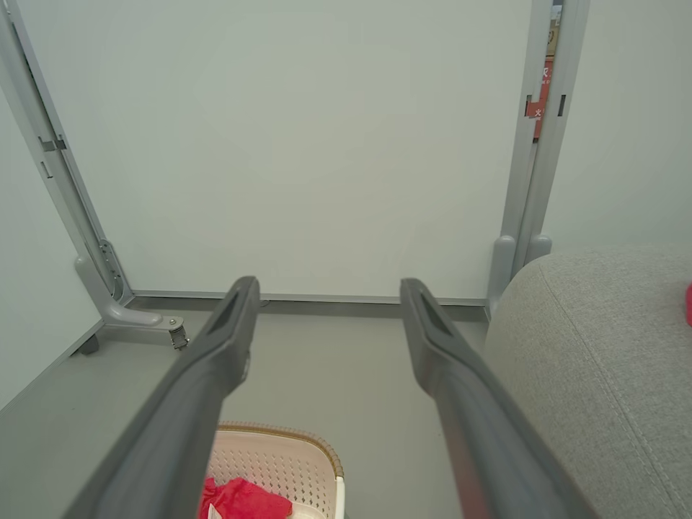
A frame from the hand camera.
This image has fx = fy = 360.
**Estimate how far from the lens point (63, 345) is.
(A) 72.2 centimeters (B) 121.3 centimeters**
(A)

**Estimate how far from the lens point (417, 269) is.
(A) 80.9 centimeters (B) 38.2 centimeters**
(A)

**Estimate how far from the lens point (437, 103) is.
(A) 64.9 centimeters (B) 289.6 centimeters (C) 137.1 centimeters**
(A)

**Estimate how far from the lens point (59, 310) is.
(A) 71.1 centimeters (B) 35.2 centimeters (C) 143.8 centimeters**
(A)

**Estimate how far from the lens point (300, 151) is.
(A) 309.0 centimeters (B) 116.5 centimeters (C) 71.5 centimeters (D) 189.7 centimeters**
(C)

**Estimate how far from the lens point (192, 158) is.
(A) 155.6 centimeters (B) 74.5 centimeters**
(B)

